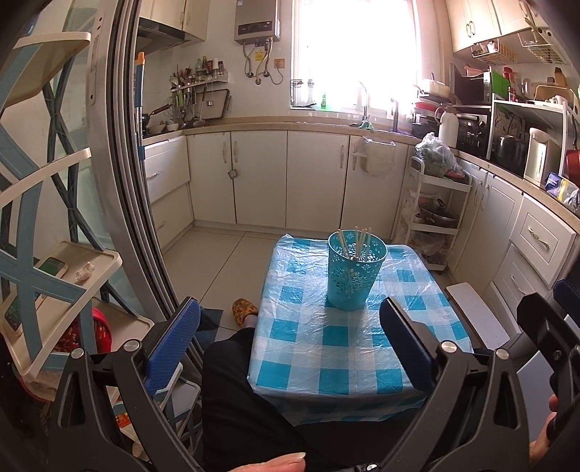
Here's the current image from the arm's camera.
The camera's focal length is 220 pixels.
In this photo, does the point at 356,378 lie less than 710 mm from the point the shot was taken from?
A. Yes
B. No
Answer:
A
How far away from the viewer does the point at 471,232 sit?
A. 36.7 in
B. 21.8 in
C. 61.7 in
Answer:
A
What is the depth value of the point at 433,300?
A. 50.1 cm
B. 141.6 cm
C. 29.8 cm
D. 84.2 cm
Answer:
A
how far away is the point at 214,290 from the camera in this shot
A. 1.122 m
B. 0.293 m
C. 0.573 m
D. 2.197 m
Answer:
A
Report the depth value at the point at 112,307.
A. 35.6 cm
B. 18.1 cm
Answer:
A
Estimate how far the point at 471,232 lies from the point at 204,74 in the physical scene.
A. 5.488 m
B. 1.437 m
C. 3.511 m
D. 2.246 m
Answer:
D
